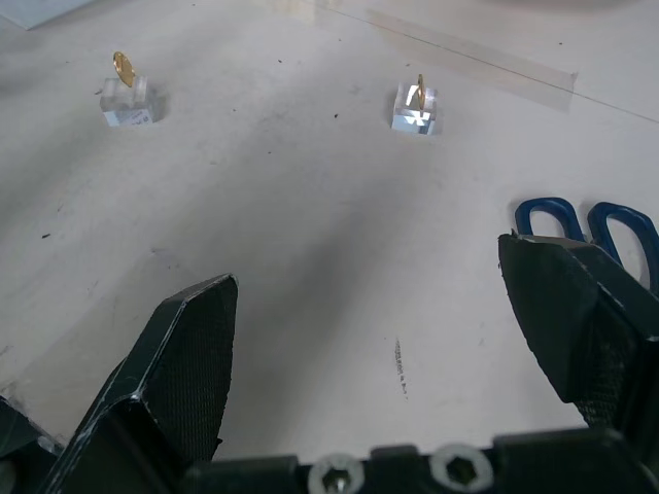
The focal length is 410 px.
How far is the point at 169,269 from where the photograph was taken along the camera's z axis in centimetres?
21.0

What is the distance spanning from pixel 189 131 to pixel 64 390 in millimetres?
167

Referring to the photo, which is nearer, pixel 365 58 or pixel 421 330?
pixel 421 330

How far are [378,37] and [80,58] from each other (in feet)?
0.78

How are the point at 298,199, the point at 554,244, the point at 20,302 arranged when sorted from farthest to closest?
the point at 298,199 → the point at 20,302 → the point at 554,244

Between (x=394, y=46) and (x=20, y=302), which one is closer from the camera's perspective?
(x=20, y=302)

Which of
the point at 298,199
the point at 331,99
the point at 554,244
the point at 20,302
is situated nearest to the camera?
the point at 554,244

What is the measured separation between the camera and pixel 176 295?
3.22 inches

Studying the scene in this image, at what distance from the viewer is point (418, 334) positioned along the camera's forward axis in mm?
202

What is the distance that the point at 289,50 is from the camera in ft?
1.09

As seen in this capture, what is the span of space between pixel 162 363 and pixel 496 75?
0.36 meters

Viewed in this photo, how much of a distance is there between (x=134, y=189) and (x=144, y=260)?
5.0 cm

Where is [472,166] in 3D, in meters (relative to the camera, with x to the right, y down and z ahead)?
(0.100, -0.055, 0.275)

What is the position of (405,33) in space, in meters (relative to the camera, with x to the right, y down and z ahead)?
(0.072, -0.194, 0.366)

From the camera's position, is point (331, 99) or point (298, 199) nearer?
point (298, 199)

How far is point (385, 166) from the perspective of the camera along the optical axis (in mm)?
266

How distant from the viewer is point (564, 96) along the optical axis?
1.087 feet

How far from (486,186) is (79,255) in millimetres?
243

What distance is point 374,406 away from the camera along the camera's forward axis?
0.18m

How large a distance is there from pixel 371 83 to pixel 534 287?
27.0cm

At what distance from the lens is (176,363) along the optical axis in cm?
6.9

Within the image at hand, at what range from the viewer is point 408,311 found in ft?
0.69

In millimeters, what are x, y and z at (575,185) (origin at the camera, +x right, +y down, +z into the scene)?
(170, -42, 274)
